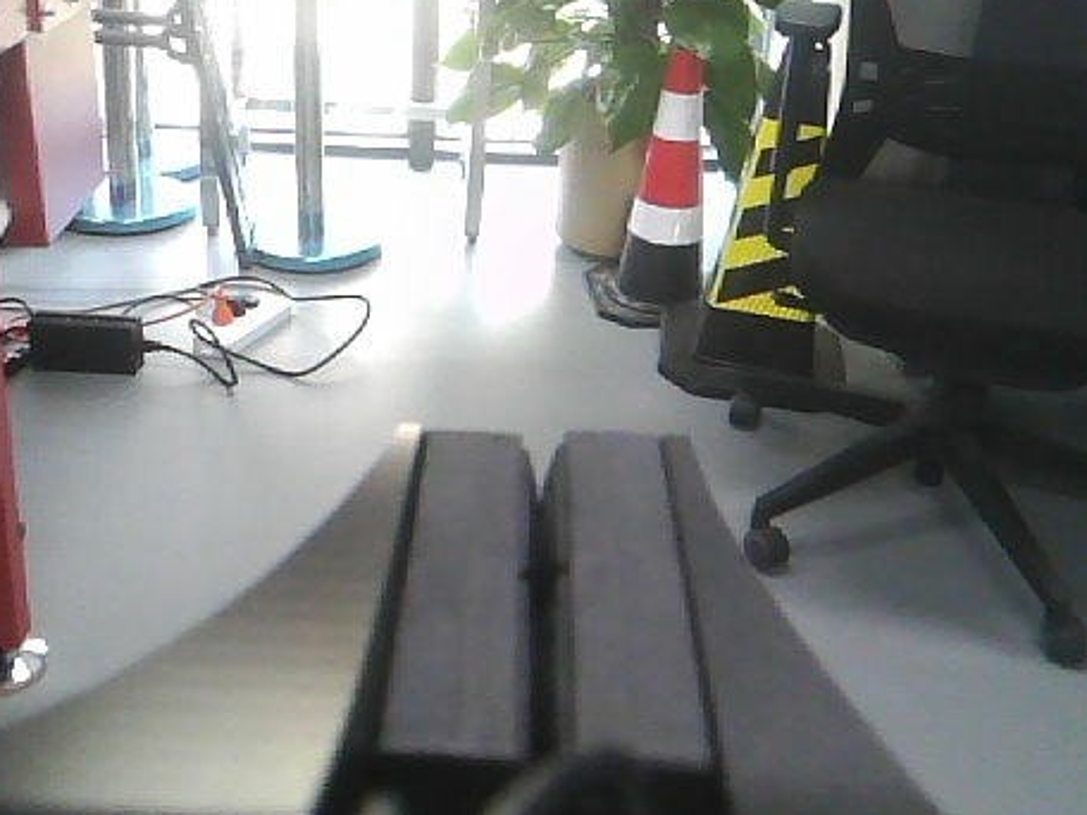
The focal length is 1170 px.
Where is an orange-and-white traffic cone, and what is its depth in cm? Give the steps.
Pixel: (656, 265)
Edges: (658, 304), (667, 75)
Apparent size = √((667 - 658)² + (304 - 75)²) = 229 px
Actual size ≈ 43.3 cm
Distance from the camera = focal length · actual size / apparent size = 1170 · 43.3 / 229 = 221.2 cm
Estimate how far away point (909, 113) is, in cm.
169.8
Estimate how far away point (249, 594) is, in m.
0.089
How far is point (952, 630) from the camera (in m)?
1.453
